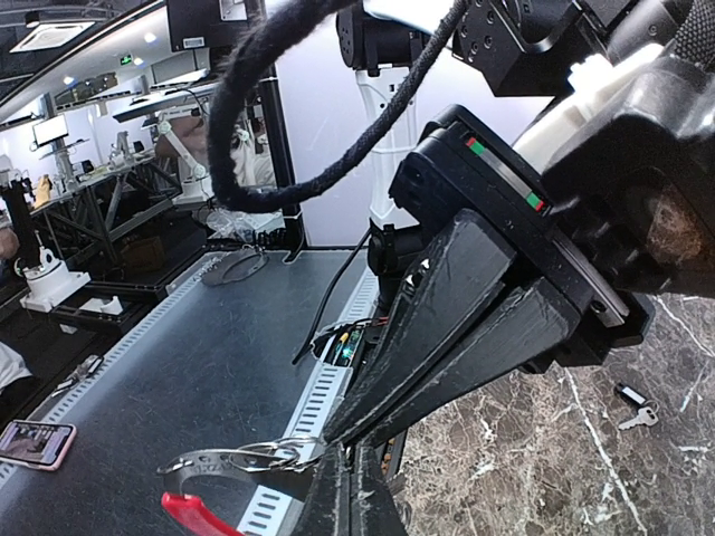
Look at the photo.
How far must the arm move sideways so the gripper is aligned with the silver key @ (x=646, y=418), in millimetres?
Right by 322 mm.
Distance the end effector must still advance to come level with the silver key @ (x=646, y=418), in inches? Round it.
6 in.
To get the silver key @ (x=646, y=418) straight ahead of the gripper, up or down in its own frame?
Down.
